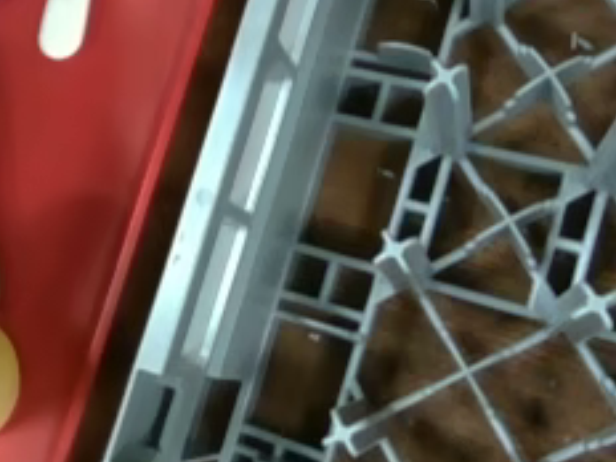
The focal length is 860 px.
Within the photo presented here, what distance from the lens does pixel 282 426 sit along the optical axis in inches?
13.09

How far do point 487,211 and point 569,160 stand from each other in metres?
0.033

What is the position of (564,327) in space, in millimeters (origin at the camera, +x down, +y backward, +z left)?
(32, -309, -83)

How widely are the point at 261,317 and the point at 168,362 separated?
0.239 ft

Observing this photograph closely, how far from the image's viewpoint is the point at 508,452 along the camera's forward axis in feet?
1.030

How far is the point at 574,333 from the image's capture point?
0.312m

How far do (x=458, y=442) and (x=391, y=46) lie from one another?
145mm

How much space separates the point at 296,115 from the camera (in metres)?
0.297

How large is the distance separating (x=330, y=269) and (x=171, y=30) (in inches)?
5.00

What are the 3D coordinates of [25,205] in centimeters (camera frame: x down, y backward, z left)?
(-1.1, -36.9, 12.6)

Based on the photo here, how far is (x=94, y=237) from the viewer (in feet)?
1.181

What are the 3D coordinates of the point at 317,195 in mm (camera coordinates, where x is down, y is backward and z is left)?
(-14, -343, -2)

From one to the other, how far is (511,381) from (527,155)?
0.080m

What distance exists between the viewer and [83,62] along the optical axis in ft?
1.228

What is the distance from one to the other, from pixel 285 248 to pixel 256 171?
4.9 cm

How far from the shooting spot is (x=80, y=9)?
0.373 meters

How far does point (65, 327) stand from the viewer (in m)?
0.356

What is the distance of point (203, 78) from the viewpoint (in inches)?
14.19
